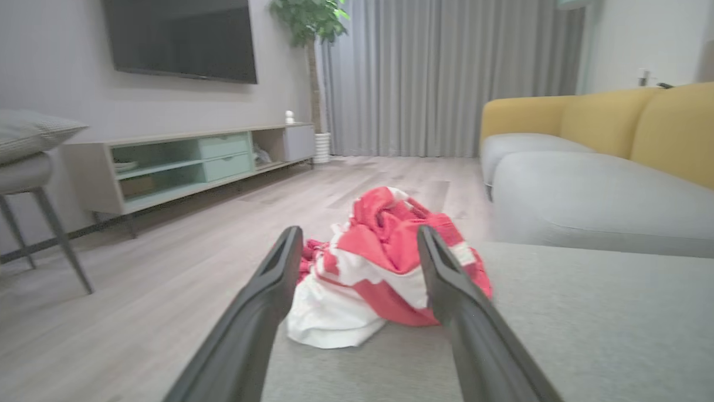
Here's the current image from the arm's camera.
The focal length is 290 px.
Guess how far the point at (187,348) is from the lens. Measure in inches. No need to be exact. Its depth is about 30 in.
Guess how far the point at (277,136) is from the lens. Measure in inches. No need to be exact. Its depth is about 107 in.
Guess how far the point at (375,67) is from the lens. Measure in inches. No need to be exact. Its depth is about 149 in.
Guess how far the point at (366,272) is from the lens. Measure in inches. No need to be exact. Its depth is about 10 in.
